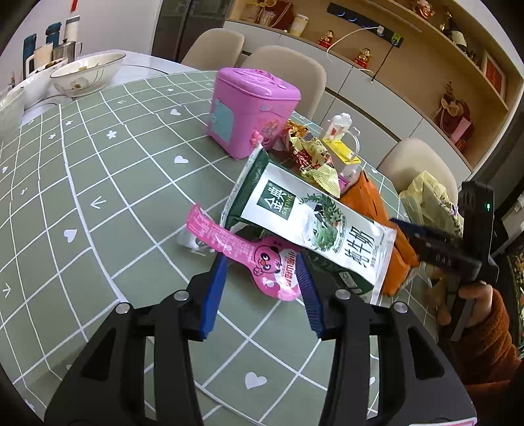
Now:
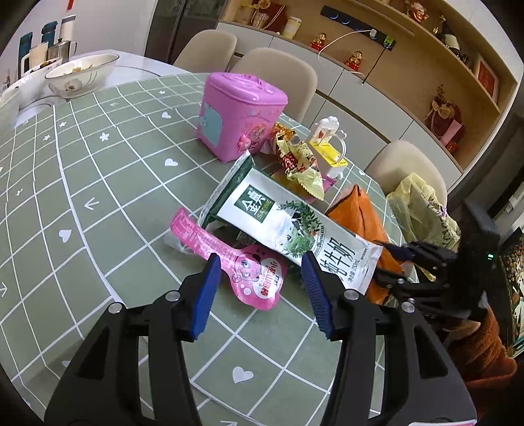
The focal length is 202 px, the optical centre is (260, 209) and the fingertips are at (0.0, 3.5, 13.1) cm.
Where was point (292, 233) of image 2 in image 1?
[317, 227]
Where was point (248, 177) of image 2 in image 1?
[266, 172]
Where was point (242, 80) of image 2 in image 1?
[254, 74]
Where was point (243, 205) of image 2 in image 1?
[266, 203]
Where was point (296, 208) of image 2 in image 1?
[318, 200]
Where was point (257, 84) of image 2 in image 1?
[269, 79]
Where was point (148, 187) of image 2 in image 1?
[157, 185]
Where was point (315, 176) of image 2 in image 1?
[331, 173]
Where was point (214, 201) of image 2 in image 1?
[233, 201]
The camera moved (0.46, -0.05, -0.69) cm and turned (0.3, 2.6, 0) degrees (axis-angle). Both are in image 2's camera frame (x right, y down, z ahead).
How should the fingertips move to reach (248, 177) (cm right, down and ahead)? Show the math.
Match in image 1: (266, 172)
Lens distortion: small
Corrected for the turn = (266, 172) rotated by (-0.3, -2.6, 0) degrees = (257, 173)
Shift in x = 257 - 248 = 9 px, too small to triangulate
Estimated depth ≈ 16.2 cm
Right of the camera = (x - centre x) · depth / focal length = (248 - 260) · 16.2 / 202 = -1.0 cm
Down from the camera = (y - centre y) · depth / focal length = (177 - 209) · 16.2 / 202 = -2.6 cm
Offset = (right, down, depth) - fingertips = (-1.0, -2.6, 16.2) - (0.0, 3.5, 13.1) = (-1.0, -6.1, 3.1) cm
If I closed now, would that point be between the fingertips? no
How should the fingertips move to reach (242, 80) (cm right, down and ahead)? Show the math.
Match in image 1: (254, 74)
Lens distortion: too large to triangulate
Estimated depth ≈ 18.3 cm
Right of the camera ≈ -1.9 cm
Down from the camera ≈ -13.8 cm
Offset = (right, down, depth) - fingertips = (-1.9, -13.8, 18.3) - (0.0, 3.5, 13.1) = (-1.9, -17.3, 5.2) cm
If I closed now, would that point be between the fingertips? no
